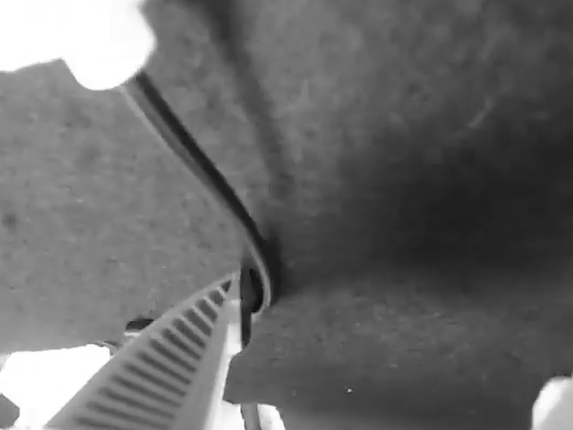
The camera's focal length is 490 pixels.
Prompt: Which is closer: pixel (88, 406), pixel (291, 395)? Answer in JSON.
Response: {"estimate": "pixel (88, 406)"}

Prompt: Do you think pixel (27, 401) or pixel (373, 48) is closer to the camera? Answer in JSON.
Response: {"estimate": "pixel (373, 48)"}

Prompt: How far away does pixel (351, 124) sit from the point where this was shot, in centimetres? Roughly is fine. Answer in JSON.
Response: {"estimate_cm": 9}

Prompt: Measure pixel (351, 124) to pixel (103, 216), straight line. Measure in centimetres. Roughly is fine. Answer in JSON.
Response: {"estimate_cm": 7}

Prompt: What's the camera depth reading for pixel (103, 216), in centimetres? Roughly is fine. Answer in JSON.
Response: {"estimate_cm": 12}

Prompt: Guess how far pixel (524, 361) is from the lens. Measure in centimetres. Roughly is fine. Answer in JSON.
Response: {"estimate_cm": 13}

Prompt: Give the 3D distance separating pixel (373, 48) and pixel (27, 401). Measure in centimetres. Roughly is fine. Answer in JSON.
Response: {"estimate_cm": 20}

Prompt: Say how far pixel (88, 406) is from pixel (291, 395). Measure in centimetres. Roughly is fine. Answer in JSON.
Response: {"estimate_cm": 11}

